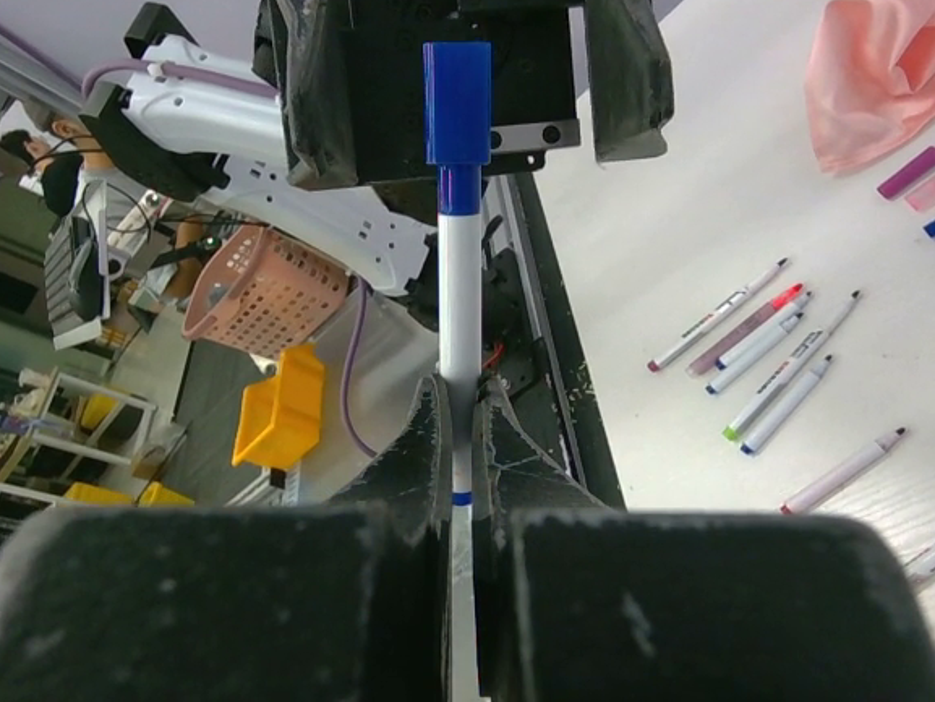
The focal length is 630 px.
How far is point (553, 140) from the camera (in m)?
0.21
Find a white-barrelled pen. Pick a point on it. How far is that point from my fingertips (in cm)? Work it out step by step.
Where the fingertips would meet: at (466, 386), depth ≈ 14.9 cm
White-barrelled pen: at (801, 389), depth ≈ 42.4 cm
Ahead = object depth - fingertip depth = 42.4 - 14.9 = 27.5 cm
Right of the fingertips ≈ 22.2 cm
Down from the fingertips ≈ 3.4 cm
Straight-line distance = sqrt(ahead^2 + right^2 + down^2) = sqrt(27.5^2 + 22.2^2 + 3.4^2) = 35.5 cm
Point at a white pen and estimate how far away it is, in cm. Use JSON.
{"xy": [742, 295], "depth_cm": 48.9}
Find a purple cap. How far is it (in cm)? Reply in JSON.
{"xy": [930, 158], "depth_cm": 42.1}
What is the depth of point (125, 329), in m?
5.39
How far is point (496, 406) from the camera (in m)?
0.12
